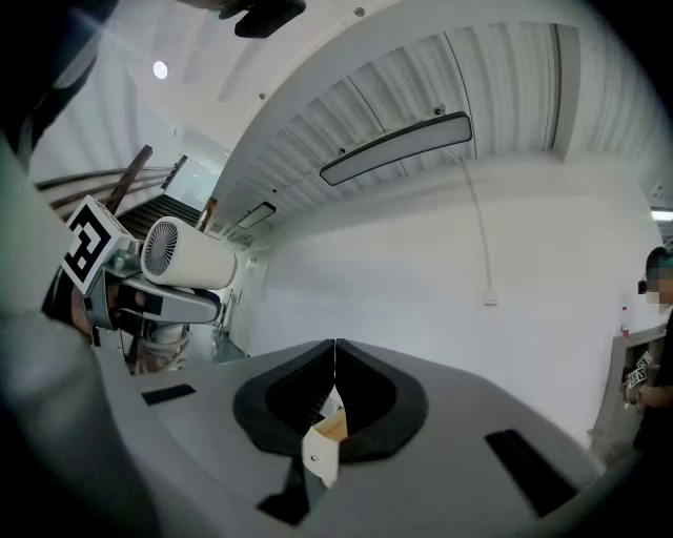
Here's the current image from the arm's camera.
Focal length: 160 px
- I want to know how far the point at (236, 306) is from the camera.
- approx. 10.7 feet
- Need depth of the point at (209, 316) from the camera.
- approx. 0.4 feet
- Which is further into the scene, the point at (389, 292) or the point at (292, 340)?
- the point at (292, 340)
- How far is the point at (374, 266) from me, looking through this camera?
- approx. 4.3 feet
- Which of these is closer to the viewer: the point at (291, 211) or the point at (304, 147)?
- the point at (304, 147)
